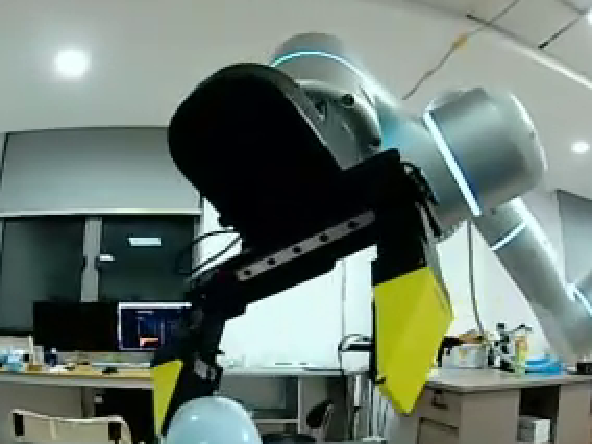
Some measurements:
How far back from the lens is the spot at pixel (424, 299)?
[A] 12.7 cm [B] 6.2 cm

A

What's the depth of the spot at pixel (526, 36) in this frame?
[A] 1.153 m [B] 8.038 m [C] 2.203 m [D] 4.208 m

C

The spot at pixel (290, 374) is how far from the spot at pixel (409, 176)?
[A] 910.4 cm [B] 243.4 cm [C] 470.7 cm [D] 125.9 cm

B

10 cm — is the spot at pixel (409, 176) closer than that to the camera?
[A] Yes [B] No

B

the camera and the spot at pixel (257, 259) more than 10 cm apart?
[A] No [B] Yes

B

